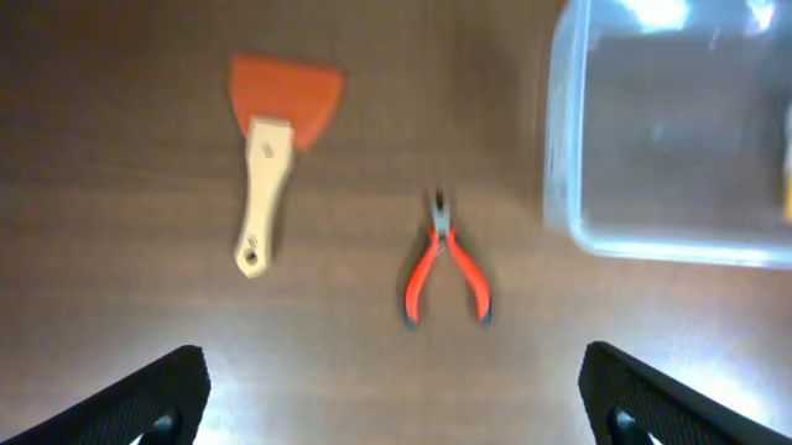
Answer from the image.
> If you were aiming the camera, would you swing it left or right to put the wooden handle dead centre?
left
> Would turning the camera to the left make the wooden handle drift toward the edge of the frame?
no
